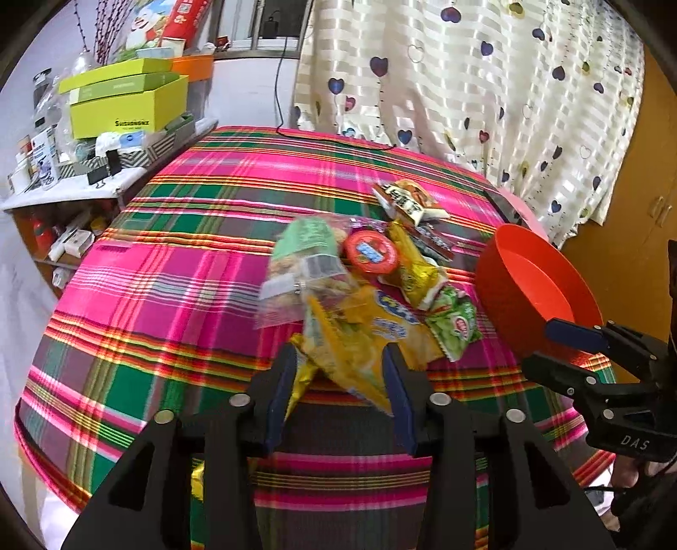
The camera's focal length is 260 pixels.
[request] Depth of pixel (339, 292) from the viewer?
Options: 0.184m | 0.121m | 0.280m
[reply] 0.184m
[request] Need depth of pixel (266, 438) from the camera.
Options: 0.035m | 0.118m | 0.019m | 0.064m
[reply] 0.064m
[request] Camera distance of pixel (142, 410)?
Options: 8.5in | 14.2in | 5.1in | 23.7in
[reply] 5.1in
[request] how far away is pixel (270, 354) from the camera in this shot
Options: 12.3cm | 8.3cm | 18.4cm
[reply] 18.4cm
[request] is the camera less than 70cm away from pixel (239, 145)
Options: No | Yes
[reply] Yes
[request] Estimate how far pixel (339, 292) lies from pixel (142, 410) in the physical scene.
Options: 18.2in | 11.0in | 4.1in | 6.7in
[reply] 6.7in
